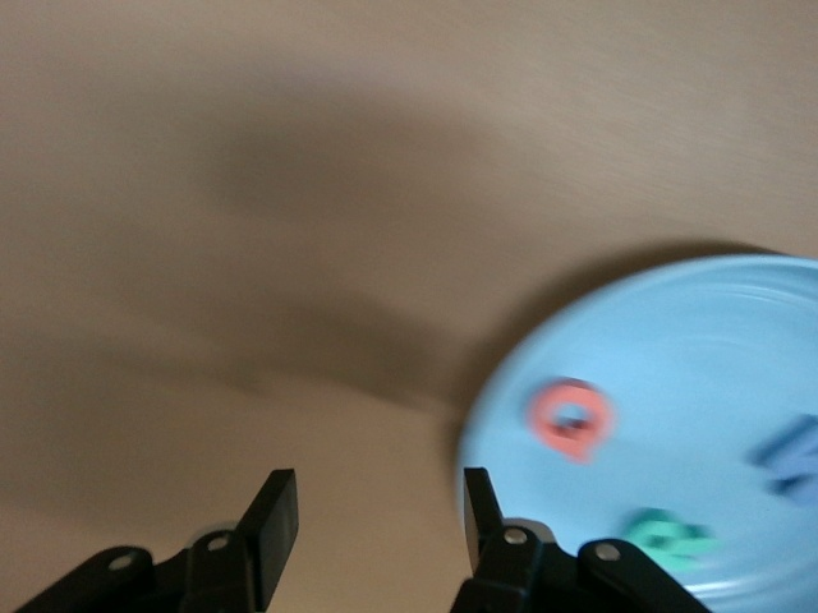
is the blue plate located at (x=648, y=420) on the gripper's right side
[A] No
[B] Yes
[B] Yes
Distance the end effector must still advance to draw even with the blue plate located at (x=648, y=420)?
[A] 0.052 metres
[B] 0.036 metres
[A] 0.052 metres
